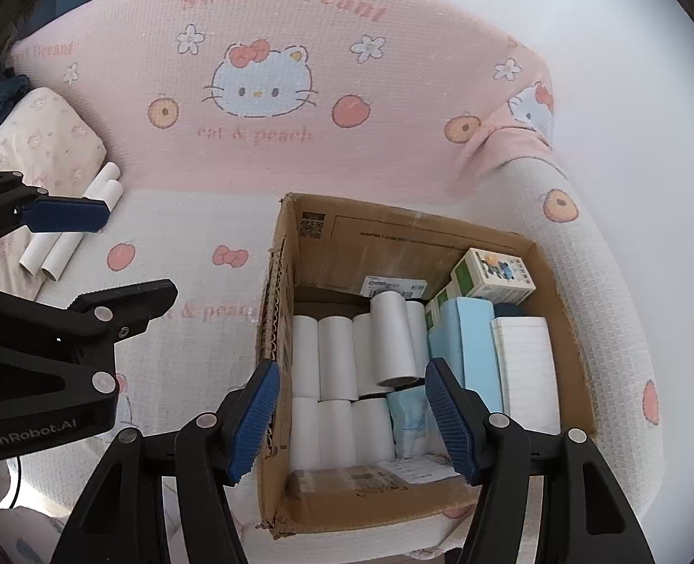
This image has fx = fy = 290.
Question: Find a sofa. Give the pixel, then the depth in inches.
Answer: (302, 109), 18.5 in

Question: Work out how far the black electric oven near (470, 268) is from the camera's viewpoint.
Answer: not visible

